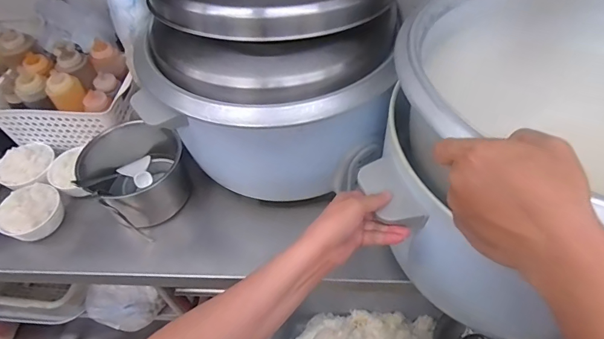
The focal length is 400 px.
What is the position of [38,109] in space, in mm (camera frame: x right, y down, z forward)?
(-496, -113, 756)

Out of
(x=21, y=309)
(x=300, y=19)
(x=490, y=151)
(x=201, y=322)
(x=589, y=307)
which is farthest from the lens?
(x=21, y=309)

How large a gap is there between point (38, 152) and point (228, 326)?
0.611 m

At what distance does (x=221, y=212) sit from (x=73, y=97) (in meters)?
0.350

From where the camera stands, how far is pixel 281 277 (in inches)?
15.91

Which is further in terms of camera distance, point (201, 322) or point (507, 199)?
point (201, 322)

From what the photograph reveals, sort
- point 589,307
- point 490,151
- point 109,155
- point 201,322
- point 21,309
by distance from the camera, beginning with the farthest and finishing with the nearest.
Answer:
point 21,309, point 109,155, point 201,322, point 490,151, point 589,307

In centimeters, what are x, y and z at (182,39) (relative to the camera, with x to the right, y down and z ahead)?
(-17.4, -18.9, 58.3)

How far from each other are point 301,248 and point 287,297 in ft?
0.166

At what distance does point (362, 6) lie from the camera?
0.586 meters

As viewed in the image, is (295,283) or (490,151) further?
(295,283)

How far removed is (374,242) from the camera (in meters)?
0.457

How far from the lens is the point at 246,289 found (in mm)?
401

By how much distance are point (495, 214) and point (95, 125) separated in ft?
2.340

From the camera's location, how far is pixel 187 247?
82.7cm

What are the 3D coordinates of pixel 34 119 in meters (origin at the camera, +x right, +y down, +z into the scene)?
(-0.506, -0.095, 0.758)

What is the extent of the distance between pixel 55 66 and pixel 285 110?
1.606 ft

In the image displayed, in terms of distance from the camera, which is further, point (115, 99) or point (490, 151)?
point (115, 99)

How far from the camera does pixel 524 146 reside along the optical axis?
0.288 m

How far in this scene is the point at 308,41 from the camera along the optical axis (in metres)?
0.546

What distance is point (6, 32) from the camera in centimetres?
87.6

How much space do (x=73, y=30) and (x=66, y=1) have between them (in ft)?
0.204

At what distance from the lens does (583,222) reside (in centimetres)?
26.2
